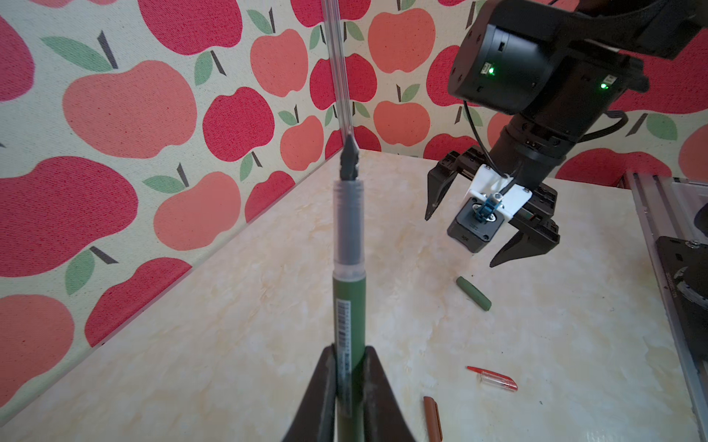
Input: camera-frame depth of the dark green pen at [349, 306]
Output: Maybe 3.3 in.
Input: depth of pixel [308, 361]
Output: Maybe 13.4 in.
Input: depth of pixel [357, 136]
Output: Maybe 35.2 in.
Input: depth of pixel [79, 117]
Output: Maybe 14.5 in.
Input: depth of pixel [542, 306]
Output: Maybe 13.9 in.
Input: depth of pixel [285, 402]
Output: Maybe 12.2 in.
